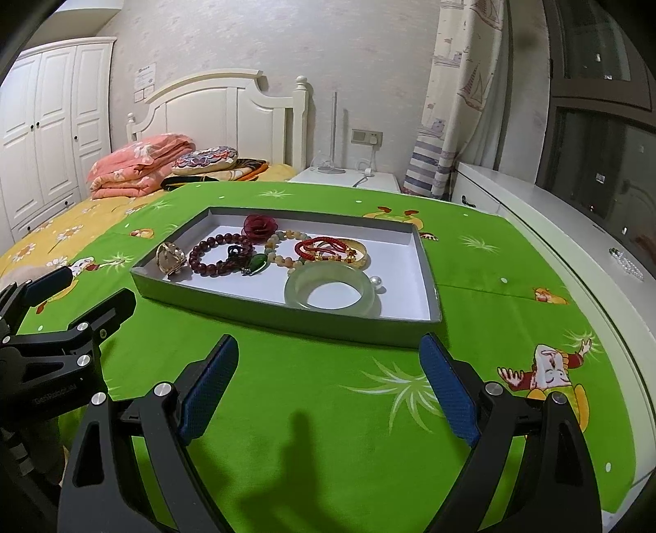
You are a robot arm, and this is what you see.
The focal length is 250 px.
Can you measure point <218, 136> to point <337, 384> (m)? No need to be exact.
1.70 m
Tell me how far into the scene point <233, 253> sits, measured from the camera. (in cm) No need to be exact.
27 cm
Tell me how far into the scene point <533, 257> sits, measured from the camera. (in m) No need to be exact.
0.33 m
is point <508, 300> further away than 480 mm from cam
no
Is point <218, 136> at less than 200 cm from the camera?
yes
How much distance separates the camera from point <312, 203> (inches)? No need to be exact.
17 in
